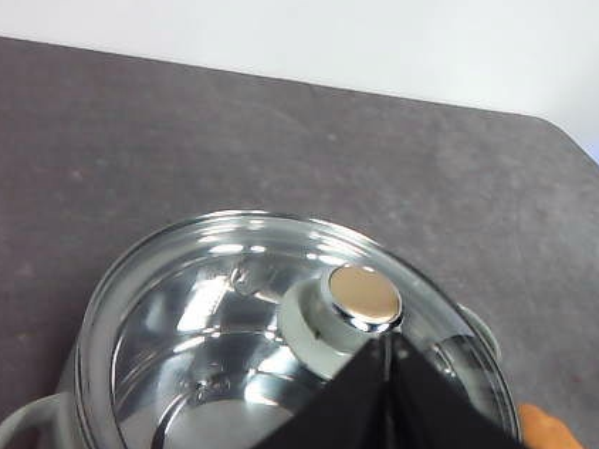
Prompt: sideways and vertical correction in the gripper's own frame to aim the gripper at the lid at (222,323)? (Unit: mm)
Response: 104 to the left, 127 down

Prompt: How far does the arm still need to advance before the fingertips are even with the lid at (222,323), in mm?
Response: 241

